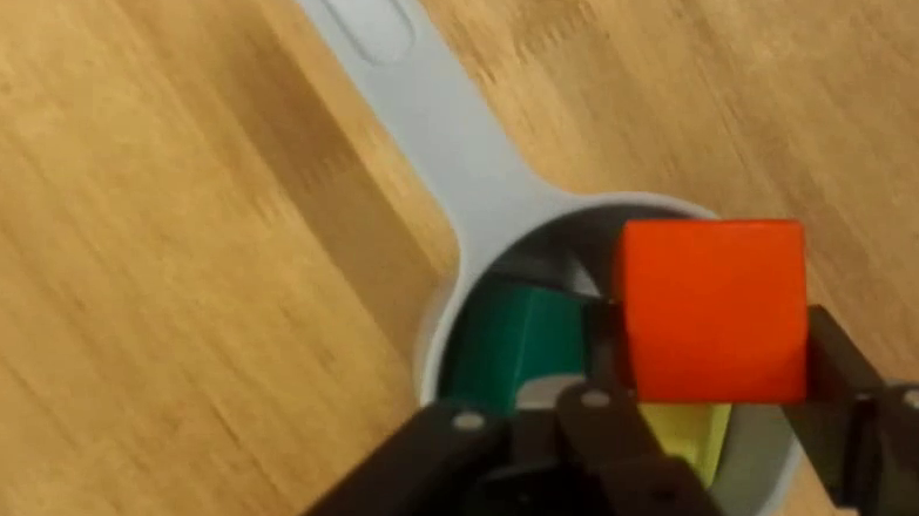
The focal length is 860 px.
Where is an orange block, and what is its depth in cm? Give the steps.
Position in the image: (713, 313)
Endpoints: (621, 311), (806, 311)
Apparent size = 806 - 621 = 185 px
True size ~ 3.2 cm
Distance from the camera = focal length * true size / apparent size = 860 * 3.2 / 185 = 14.9 cm
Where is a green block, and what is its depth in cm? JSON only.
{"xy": [520, 338], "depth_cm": 17.5}
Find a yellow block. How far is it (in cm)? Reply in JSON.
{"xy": [690, 432], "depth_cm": 17.8}
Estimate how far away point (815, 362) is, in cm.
15.3
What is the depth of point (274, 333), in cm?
21.6
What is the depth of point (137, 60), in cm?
20.3
